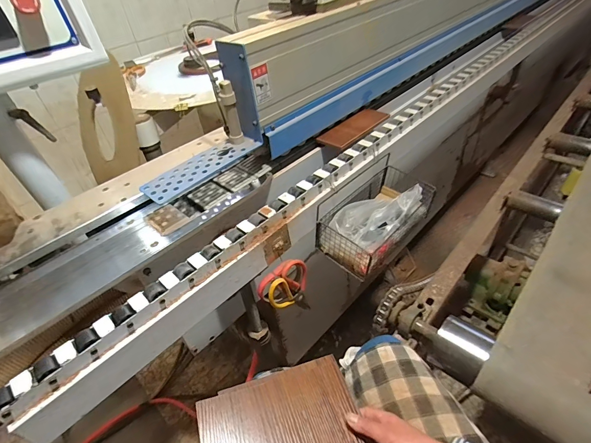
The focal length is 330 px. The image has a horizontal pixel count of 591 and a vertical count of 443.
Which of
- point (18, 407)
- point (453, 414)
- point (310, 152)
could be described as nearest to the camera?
point (18, 407)

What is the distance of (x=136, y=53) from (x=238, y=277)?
208.4 cm

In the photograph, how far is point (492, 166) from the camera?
229.8cm

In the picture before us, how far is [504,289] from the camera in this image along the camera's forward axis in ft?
3.599

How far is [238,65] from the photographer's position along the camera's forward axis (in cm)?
56.5

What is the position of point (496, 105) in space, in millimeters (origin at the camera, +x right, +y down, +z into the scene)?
(981, -565, 1613)

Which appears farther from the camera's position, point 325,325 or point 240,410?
point 325,325

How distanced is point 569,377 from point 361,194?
0.654m

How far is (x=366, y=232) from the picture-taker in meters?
0.705

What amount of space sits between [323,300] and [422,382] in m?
0.781

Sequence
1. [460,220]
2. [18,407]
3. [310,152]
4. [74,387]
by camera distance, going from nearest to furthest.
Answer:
1. [18,407]
2. [74,387]
3. [310,152]
4. [460,220]

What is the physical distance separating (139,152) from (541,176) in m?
2.067

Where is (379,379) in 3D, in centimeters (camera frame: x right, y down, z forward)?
(13.2, 25.1, 52.3)

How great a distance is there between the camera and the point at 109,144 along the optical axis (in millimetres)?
1196

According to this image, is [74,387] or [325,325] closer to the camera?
[74,387]

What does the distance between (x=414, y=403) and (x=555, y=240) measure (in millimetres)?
557

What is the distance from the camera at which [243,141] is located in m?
0.657

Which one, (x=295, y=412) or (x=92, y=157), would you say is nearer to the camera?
(x=295, y=412)

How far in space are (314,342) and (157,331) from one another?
900 mm

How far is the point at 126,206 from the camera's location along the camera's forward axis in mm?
622

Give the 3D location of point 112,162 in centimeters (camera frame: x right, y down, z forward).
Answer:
(-67.2, -21.7, 121.5)

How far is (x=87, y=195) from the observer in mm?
647

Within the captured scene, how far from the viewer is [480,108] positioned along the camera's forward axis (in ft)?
5.180
